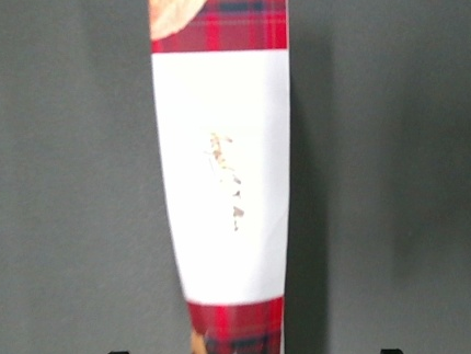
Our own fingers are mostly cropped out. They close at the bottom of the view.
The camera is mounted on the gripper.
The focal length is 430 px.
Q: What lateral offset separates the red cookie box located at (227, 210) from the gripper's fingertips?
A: Left 0.7 cm.
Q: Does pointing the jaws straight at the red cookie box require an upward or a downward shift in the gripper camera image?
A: Up.
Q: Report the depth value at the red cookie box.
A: Roughly 14.5 cm.
